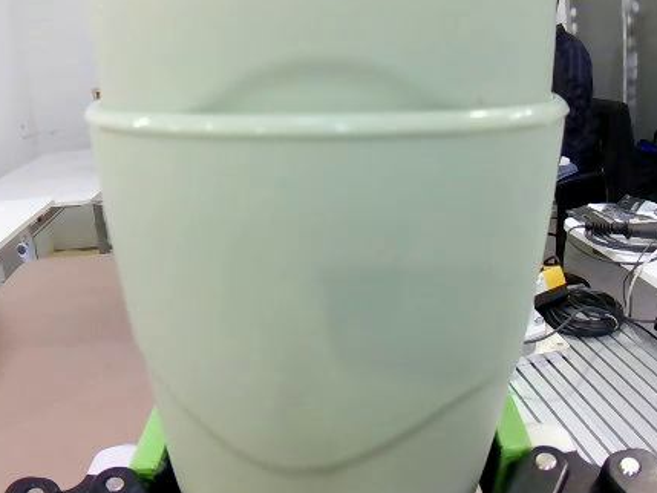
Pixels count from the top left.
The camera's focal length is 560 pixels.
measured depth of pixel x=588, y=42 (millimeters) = 3499
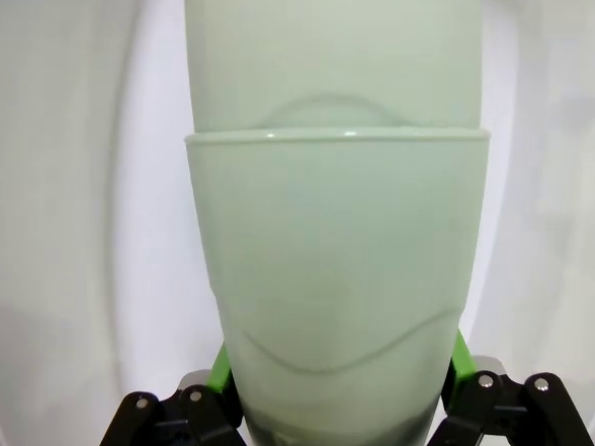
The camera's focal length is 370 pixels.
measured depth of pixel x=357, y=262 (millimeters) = 68
